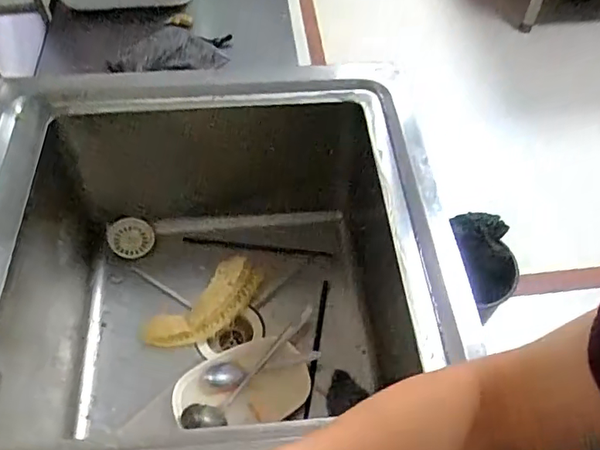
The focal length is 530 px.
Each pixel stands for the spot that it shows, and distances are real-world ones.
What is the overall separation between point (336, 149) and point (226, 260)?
0.850 feet

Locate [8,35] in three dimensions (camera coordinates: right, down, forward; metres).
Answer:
(-0.477, -0.310, 0.861)

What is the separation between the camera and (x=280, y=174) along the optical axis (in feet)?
2.950

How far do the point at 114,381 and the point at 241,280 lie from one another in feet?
0.803

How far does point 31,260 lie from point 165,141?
262 mm

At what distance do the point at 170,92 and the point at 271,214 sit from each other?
27.8 cm

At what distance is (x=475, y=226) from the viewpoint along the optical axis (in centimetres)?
120.8

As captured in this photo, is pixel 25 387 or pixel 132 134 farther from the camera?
pixel 132 134

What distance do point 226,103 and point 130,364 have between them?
421 millimetres

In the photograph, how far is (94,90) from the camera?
78.4 centimetres

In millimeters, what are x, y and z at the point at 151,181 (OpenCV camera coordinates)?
(-256, -75, 904)

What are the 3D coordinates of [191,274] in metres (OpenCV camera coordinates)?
(-0.184, 0.083, 0.893)

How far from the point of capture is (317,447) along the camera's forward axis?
0.372m

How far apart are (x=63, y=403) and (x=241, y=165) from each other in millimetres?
441

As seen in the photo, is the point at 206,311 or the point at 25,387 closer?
the point at 25,387

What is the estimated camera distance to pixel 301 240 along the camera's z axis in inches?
37.52

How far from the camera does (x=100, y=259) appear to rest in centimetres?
88.6

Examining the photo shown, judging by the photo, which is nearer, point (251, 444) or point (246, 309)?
point (251, 444)

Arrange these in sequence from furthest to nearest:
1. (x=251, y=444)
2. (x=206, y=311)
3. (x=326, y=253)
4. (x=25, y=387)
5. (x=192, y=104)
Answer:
(x=326, y=253) → (x=206, y=311) → (x=192, y=104) → (x=25, y=387) → (x=251, y=444)

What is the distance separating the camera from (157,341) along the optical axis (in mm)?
813

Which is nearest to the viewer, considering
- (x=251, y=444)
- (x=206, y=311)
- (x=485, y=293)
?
(x=251, y=444)

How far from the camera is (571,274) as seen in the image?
4.784ft

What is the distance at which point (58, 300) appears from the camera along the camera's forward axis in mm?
754
